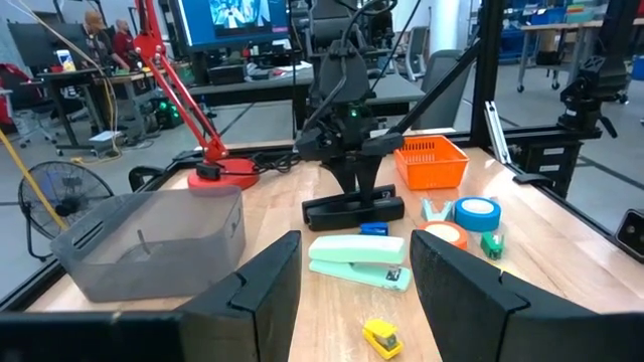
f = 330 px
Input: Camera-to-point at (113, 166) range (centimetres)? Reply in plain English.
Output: I'd say 342.4 centimeters.
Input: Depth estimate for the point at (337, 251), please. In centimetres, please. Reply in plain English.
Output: Somewhere near 37.8 centimeters.
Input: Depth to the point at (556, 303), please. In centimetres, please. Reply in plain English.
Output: Looks like 6.0 centimeters.
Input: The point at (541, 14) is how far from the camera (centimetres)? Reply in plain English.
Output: Looks like 402.7 centimeters.
